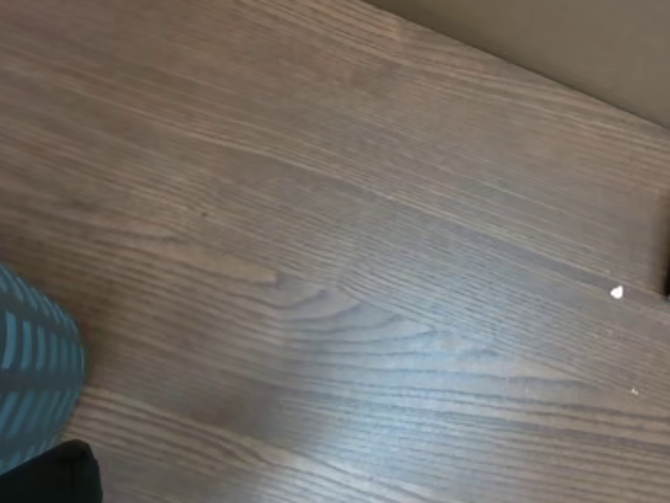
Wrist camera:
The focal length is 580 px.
The distance from the camera to point [191, 311] is 442 millimetres.
The distance from the camera to point [349, 141] is 484 millimetres.
The distance from the camera to point [55, 31] is 481 millimetres.
The distance from the camera to point [457, 466] is 434 millimetres.
The distance from the camera to point [651, 187] is 503 millimetres.
